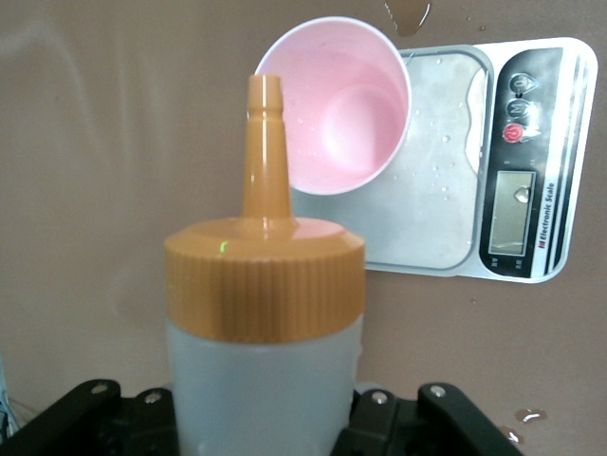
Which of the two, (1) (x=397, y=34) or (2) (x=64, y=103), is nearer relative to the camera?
(1) (x=397, y=34)

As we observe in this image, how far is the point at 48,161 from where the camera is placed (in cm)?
39.2

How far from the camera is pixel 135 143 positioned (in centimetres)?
34.9

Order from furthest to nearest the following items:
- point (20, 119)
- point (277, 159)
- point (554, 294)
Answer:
point (20, 119), point (554, 294), point (277, 159)

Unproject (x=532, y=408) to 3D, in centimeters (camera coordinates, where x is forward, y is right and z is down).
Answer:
(27.1, 16.9, 13.3)

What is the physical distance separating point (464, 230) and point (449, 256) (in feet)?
0.06

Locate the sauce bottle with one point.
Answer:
(266, 323)

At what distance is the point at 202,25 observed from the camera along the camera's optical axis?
30.4cm

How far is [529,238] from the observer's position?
0.764ft

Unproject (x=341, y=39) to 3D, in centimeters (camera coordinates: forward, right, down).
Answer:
(16.6, 1.6, -8.7)

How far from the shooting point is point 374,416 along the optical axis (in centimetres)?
10.3

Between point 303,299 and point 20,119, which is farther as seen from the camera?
point 20,119

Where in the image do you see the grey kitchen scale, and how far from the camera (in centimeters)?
(446, 218), 23.3 centimeters

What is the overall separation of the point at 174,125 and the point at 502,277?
0.960 feet

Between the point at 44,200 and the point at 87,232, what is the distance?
0.07 metres

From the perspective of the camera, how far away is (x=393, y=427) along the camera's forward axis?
98mm

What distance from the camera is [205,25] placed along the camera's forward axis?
0.995 ft

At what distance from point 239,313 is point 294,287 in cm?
1.3

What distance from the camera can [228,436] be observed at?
0.08m

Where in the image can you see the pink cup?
[336, 109]
